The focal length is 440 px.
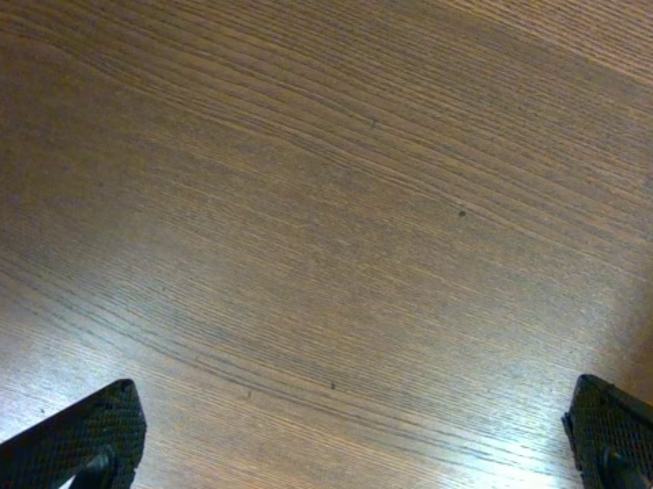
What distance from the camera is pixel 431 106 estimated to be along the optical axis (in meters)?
0.253

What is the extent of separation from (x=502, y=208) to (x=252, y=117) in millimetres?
160

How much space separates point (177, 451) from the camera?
325 millimetres

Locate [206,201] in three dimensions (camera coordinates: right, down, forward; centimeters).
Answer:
(-7.4, -2.7, 28.2)

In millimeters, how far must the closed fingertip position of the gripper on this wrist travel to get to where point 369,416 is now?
223

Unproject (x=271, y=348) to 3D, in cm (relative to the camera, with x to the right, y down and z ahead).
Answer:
(-3.6, 6.9, 29.8)

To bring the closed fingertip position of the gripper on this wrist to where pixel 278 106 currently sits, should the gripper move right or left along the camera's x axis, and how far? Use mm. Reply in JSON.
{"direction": "left", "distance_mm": 34}

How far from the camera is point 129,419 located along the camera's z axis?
0.307ft

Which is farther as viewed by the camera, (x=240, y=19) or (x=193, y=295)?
(x=193, y=295)

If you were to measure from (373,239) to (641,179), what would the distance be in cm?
16.3

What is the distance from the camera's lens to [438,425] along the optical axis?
29.6 centimetres

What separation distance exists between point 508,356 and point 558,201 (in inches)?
4.11

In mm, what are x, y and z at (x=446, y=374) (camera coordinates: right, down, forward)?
(80, 86, 287)

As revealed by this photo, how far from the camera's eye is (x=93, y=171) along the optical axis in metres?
0.287

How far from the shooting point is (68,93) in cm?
27.8

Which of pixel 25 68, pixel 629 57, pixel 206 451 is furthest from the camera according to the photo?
pixel 206 451

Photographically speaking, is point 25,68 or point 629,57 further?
point 25,68

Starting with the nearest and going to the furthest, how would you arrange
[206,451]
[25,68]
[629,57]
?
[629,57]
[25,68]
[206,451]

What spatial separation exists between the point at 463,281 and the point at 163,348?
0.671 ft

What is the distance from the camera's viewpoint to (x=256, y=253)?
0.935 feet

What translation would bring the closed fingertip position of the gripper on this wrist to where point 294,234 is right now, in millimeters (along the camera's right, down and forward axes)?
(-26, -40, 184)

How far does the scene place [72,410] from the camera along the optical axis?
81 millimetres

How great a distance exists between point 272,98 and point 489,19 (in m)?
0.130

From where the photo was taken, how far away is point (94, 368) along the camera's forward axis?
318 millimetres

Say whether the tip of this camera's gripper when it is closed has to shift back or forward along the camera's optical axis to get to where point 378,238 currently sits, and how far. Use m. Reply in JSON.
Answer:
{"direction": "forward", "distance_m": 0.178}

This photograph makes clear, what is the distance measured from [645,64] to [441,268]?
16.3cm

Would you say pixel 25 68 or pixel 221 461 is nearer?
pixel 25 68
